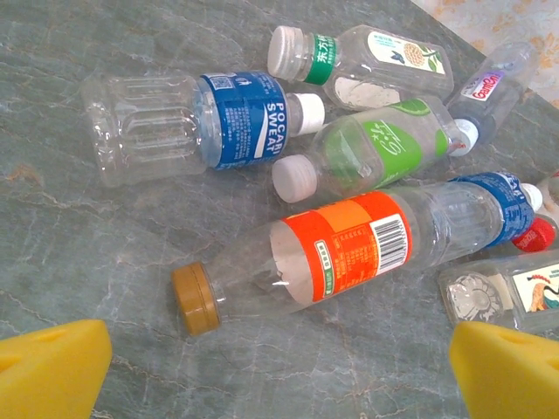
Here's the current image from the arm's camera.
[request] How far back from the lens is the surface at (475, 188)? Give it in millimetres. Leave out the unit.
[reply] 261
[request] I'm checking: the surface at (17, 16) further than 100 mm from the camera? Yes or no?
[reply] Yes.
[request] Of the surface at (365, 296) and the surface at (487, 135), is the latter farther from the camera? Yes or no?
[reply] Yes.
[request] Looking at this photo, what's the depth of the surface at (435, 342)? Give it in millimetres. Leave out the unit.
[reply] 270
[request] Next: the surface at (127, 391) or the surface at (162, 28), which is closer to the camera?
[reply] surface at (127, 391)
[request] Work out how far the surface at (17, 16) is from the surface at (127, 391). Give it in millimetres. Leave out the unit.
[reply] 271
